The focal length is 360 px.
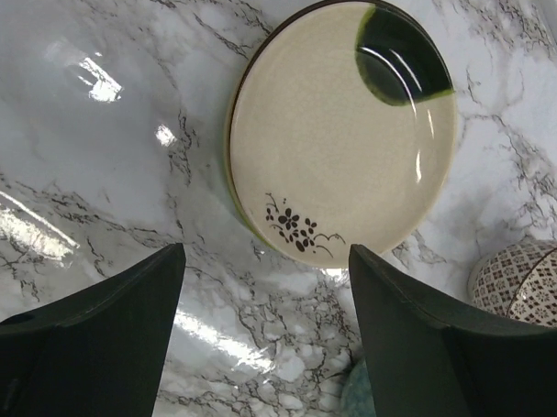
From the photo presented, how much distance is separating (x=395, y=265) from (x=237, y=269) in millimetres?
133

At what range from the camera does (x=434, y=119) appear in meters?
0.233

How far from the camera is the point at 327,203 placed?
0.230 metres

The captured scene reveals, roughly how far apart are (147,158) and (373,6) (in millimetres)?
148

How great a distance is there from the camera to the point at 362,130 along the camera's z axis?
8.86 inches

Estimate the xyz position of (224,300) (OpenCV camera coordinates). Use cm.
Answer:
(-3.6, 6.1, 24.0)

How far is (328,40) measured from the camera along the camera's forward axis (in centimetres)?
19.7

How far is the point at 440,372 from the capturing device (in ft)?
0.217

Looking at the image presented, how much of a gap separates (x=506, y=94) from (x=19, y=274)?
14.41 inches

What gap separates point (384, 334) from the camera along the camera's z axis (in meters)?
0.101

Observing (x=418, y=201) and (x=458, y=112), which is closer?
(x=418, y=201)

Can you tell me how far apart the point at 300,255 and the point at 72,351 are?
153mm

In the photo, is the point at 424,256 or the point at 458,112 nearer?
the point at 458,112

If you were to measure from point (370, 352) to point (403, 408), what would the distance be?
32 mm

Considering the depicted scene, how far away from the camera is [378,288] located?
0.108 m

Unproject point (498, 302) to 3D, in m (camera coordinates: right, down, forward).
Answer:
(0.168, 0.072, 0.270)

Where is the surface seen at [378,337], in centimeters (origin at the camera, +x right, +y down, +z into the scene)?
(3.0, 3.9, 10.8)

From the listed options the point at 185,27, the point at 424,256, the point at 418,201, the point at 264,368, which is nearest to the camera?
the point at 185,27

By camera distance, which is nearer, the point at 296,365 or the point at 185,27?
the point at 185,27

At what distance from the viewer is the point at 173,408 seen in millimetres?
245

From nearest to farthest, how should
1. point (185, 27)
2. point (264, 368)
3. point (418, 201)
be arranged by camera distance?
point (185, 27), point (418, 201), point (264, 368)

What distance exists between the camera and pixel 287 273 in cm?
25.3

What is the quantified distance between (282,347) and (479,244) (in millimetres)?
200
